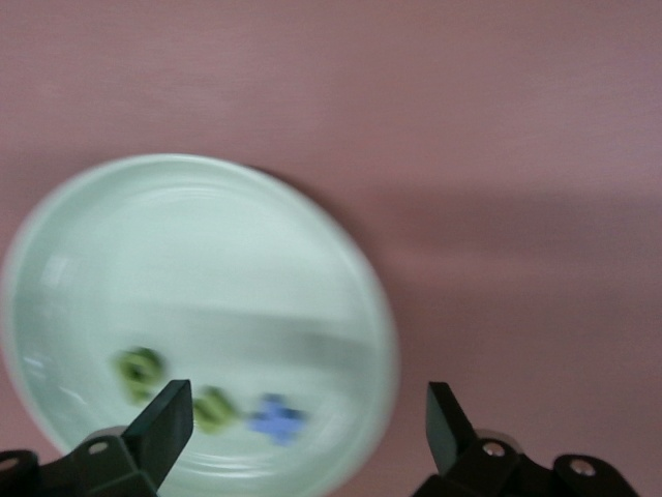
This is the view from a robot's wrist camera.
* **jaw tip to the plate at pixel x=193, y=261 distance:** 10 cm.
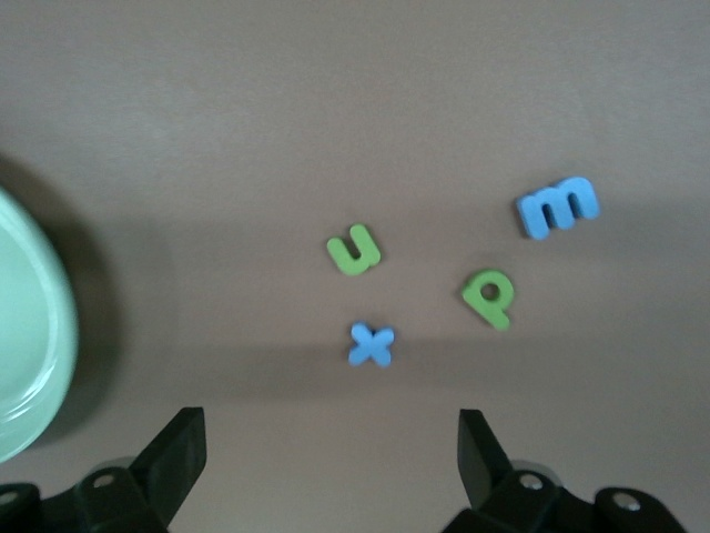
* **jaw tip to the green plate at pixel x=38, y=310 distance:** 20 cm.
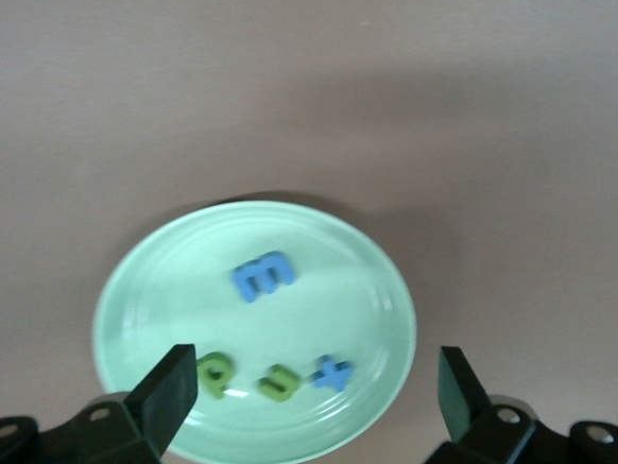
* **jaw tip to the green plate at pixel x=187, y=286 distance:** 14 cm.
